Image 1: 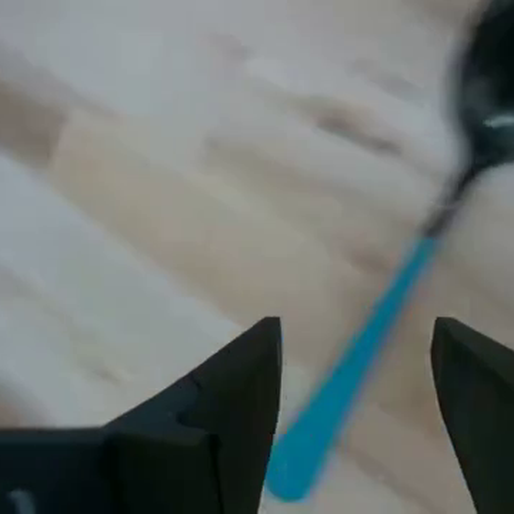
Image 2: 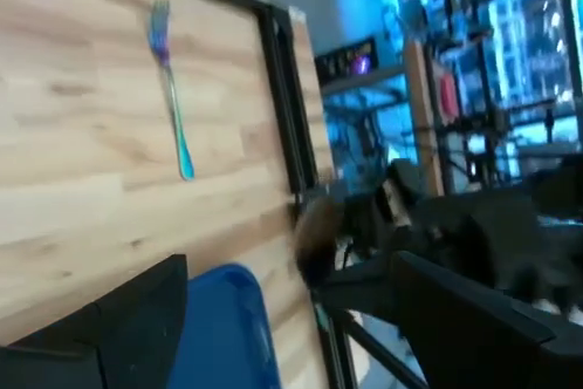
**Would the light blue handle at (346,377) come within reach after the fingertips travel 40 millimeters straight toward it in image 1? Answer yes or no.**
No

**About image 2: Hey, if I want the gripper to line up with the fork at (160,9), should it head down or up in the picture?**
Up

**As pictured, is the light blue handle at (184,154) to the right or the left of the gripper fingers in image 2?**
Left

